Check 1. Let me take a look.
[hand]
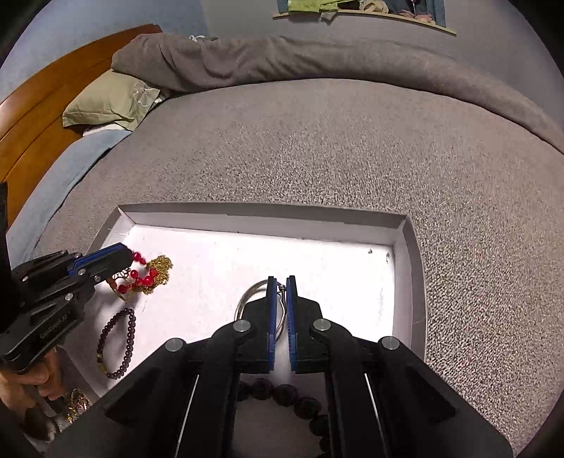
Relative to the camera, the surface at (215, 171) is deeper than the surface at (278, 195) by 5.1 cm.
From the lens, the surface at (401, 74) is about 37.1 cm away.
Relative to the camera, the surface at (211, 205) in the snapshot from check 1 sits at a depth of 16.3 cm.
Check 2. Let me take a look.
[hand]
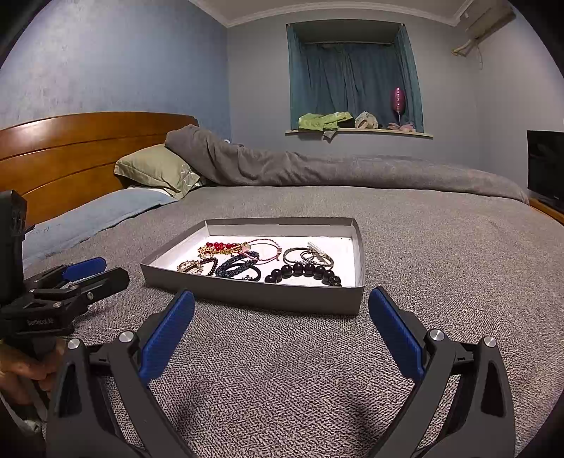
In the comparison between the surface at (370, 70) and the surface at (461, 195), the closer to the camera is the surface at (461, 195).
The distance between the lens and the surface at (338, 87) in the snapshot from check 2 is 230.8 cm.
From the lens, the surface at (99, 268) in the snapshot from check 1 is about 12.3 cm away.
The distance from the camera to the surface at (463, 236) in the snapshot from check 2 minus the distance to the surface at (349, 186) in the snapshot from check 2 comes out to -49.2 cm.
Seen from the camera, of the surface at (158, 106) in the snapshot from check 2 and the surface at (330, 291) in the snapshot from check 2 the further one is the surface at (158, 106) in the snapshot from check 2.
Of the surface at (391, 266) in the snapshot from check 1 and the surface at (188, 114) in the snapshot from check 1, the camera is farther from the surface at (188, 114) in the snapshot from check 1.
